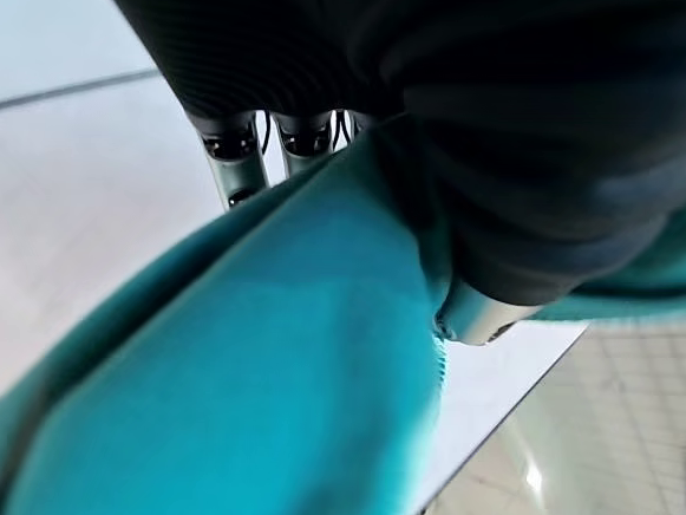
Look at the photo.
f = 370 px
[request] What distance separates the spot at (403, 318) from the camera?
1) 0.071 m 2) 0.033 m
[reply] 1) 0.071 m
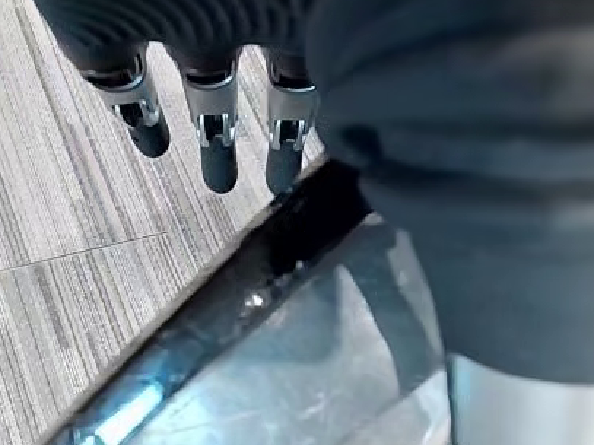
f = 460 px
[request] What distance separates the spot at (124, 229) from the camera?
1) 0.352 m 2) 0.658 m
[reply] 2) 0.658 m
